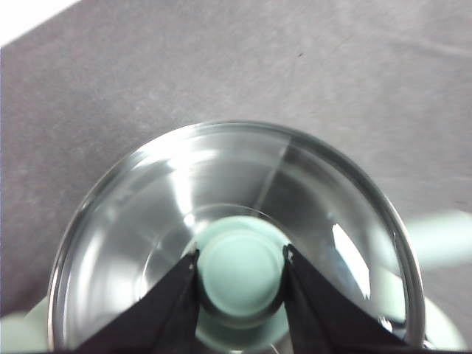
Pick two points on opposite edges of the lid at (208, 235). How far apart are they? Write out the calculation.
Physical span ~ 16.5 cm
Edge pixels: (66, 233), (407, 240)
Span in pixels = sqrt((407 - 66)**2 + (240 - 233)**2) = 341 px
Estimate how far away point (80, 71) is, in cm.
40.2
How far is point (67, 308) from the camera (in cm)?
15.3
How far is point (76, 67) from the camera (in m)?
0.404
